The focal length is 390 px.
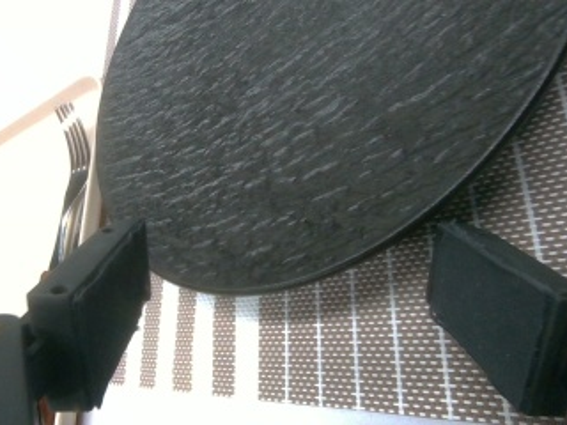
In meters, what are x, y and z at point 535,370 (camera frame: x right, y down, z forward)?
(0.041, 0.026, 0.066)

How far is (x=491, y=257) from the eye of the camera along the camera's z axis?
74 mm

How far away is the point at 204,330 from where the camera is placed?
0.520ft

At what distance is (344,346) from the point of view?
0.124m

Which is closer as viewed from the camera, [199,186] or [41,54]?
[199,186]

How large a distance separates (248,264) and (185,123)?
3.32 inches

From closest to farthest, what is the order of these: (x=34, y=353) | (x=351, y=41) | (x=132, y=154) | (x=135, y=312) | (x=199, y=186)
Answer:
(x=34, y=353) → (x=135, y=312) → (x=351, y=41) → (x=199, y=186) → (x=132, y=154)

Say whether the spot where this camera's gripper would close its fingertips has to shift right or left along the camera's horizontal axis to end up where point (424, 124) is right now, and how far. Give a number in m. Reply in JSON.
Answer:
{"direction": "right", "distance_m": 0.039}

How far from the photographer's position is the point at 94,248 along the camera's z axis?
79mm

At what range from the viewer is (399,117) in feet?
0.377

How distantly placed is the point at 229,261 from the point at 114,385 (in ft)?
0.349

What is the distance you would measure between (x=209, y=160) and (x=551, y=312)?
129 millimetres

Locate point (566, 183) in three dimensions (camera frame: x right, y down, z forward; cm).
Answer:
(7.3, -0.8, 10.5)

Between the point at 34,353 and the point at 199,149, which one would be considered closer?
the point at 34,353

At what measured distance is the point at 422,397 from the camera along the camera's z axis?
110 millimetres

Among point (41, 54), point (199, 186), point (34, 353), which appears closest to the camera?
point (34, 353)

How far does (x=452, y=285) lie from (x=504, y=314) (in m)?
0.014

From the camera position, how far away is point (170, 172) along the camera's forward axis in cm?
16.9

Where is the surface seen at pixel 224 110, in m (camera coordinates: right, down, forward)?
(-0.026, -0.045, 0.168)

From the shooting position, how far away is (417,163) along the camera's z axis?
0.105 meters

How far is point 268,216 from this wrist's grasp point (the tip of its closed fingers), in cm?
2.2

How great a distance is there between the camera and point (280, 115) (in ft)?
0.487

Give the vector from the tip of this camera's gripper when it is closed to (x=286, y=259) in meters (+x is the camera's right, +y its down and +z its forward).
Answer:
(0.001, 0.008, 0.008)

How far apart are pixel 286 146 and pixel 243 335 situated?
7.4 cm

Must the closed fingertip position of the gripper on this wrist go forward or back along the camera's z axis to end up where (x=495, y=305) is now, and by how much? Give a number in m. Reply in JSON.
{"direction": "back", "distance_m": 0.039}

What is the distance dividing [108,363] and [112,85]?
0.567ft

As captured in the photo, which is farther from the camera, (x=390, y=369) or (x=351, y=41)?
(x=351, y=41)
